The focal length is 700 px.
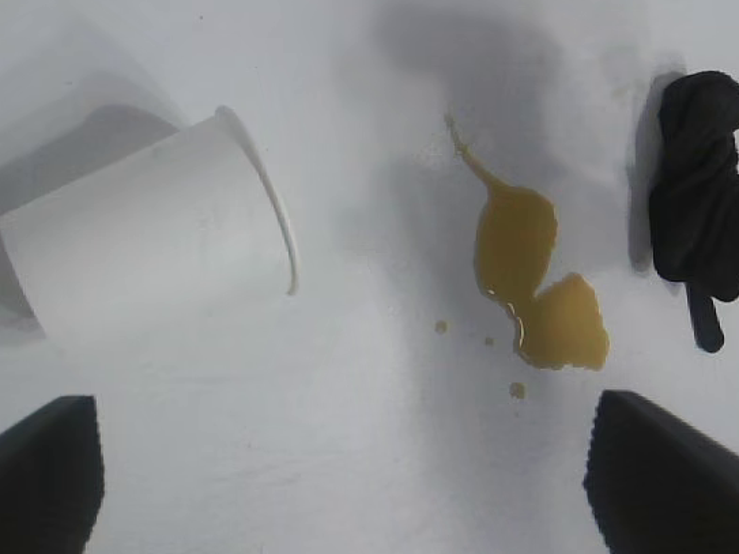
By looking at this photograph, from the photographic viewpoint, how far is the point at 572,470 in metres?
0.351

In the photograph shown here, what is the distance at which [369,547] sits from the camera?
29.9 cm

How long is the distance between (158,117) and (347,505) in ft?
0.565

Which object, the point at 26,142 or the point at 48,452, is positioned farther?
the point at 26,142

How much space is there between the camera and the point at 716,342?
37.3 cm

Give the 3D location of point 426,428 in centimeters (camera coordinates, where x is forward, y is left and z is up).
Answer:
(31.2, -2.5, -6.7)

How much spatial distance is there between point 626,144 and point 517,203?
0.243 ft

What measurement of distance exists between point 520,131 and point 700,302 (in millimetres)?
131

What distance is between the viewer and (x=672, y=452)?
9.8cm

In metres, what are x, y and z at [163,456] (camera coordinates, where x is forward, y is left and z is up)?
(0.258, 0.076, -0.066)

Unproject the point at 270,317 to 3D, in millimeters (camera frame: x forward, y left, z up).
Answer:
(277, 39, -16)

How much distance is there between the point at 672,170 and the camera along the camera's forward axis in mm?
342

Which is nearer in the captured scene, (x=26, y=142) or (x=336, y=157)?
(x=26, y=142)

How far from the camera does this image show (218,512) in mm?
269

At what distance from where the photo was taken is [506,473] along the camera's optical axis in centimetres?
33.3

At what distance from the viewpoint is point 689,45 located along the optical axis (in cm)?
37.5

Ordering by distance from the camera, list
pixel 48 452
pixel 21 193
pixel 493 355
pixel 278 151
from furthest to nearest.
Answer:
pixel 493 355
pixel 278 151
pixel 21 193
pixel 48 452

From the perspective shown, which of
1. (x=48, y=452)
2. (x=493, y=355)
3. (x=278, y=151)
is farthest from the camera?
(x=493, y=355)

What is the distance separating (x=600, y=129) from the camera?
0.352 m

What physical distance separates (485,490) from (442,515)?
0.080ft

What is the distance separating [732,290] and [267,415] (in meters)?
0.230

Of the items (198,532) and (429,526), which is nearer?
(198,532)

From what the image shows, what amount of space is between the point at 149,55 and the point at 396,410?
17.3 cm
